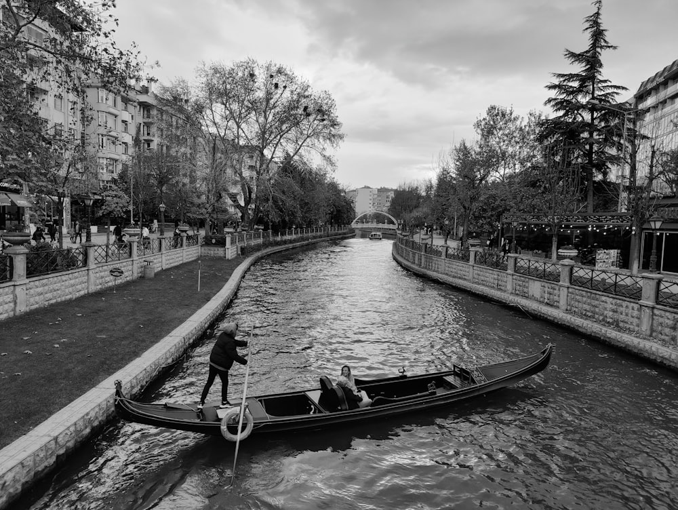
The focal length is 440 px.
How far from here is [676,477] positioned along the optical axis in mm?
7121

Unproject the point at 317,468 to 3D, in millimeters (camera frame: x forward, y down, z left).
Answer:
(7301, 3559, 356)

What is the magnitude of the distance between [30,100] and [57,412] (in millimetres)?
11097

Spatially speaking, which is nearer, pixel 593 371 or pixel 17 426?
pixel 17 426

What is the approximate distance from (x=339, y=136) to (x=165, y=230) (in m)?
22.8

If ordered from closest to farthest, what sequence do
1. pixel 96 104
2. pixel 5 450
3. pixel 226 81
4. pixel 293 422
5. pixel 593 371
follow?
pixel 5 450
pixel 293 422
pixel 593 371
pixel 226 81
pixel 96 104

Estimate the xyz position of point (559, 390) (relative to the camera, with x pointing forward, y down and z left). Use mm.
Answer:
(10641, 3290, -5369)

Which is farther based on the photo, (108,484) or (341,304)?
(341,304)

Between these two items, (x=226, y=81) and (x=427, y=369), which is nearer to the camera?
(x=427, y=369)

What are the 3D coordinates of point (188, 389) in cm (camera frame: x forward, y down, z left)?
(995, 306, 343)

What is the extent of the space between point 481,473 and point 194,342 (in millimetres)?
8920

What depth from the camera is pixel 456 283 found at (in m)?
25.5

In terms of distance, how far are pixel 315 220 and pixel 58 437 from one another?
66.5 metres

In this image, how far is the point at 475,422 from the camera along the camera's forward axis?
29.8ft

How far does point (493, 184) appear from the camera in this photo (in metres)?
36.5

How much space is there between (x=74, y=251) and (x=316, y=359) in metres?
9.92

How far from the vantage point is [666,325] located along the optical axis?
1214cm

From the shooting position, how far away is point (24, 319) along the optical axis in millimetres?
11734

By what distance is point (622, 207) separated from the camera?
30.8 metres

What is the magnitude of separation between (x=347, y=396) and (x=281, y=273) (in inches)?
885

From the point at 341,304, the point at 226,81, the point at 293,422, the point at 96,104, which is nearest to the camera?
the point at 293,422

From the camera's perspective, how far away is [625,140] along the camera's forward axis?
74.4 ft

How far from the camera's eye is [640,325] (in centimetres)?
1306
